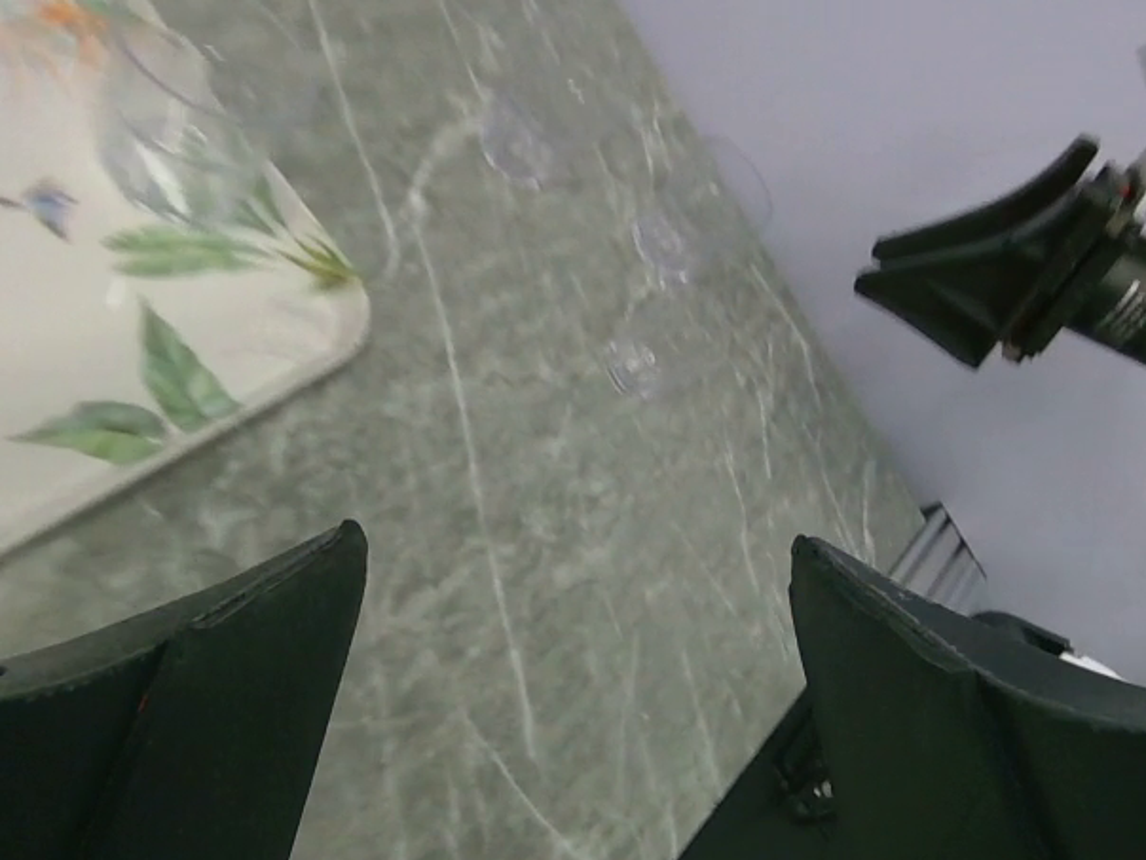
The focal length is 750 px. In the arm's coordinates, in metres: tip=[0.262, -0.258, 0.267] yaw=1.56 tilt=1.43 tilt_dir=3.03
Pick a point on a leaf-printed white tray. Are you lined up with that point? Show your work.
Leaf-printed white tray: at (148, 333)
Spot straight below the gripper: (255, 723)
Offset right in the picture ~ -0.091 m
Offset up in the picture ~ 0.165 m
Picture right, in the arm's axes = (cos(yaw), sin(yaw)) = (cos(1.56), sin(1.56)) = (0.011, 1.000)
Picture up, in the arm's axes = (-sin(yaw), cos(yaw)) = (-1.000, 0.011)
Move = offset right * picture right + offset up * picture up = -0.091 * (0.011, 1.000) + 0.165 * (-1.000, 0.011) = (-0.166, -0.089) m
Goal = tip + move = (0.262, -0.258) + (-0.166, -0.089) = (0.096, -0.347) m
Length of the move = sqrt((-0.166)**2 + (-0.089)**2) = 0.188 m
Lined up (within 0.02 m)? 0.188 >= 0.02, so no
